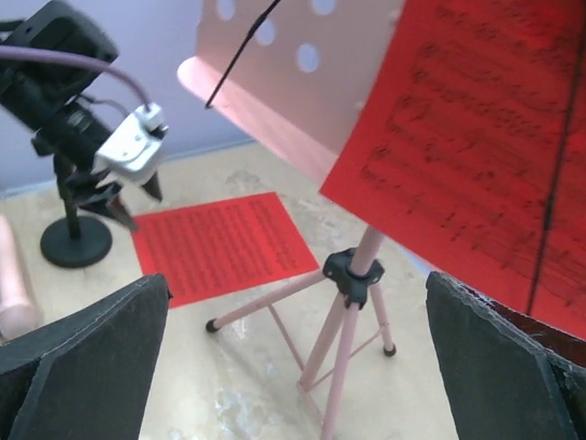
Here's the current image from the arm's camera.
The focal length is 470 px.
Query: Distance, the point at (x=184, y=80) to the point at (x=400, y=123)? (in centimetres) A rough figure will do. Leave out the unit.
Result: 19
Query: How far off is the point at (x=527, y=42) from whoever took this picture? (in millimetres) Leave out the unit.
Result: 239
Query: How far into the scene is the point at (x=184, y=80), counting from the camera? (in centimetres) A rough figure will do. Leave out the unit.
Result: 39
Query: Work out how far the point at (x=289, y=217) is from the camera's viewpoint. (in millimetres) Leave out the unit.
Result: 916
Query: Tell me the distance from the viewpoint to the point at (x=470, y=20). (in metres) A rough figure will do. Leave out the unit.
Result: 0.25
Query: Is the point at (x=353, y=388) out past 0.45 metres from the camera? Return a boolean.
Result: True
